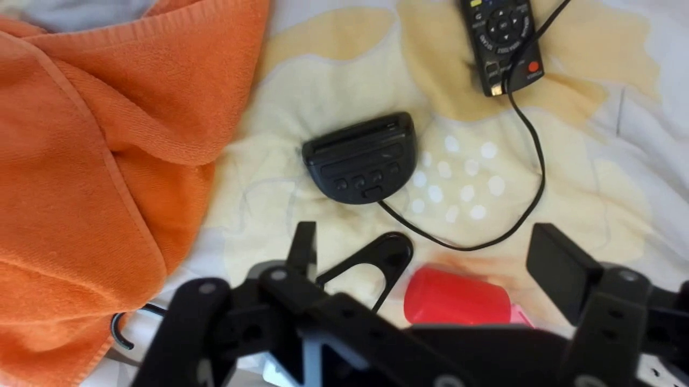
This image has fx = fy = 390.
<question>Would the spot at column 320, row 203 be farther from the viewpoint than the spot at column 49, row 183? (yes/no)</question>
<answer>yes</answer>
<question>Note to self: check how much farther the spot at column 583, row 145 is from the camera than the spot at column 628, row 303. I need it in centimetres. No need to be exact. Just the number.</question>
<answer>26</answer>
<question>From where the camera is, is the spot at column 129, row 236 the more distant one compared to the spot at column 160, row 346? (yes/no)</question>
<answer>yes</answer>
<question>So how far away from us is the spot at column 15, row 47 in this picture, in centimetres? No need to be exact. Just the number.</question>
<answer>28</answer>
<question>In three-dimensional space, how far apart are the spot at column 320, row 203 and the spot at column 49, row 183, in centimetres? No need to be exact. Just the number.</question>
<answer>21</answer>
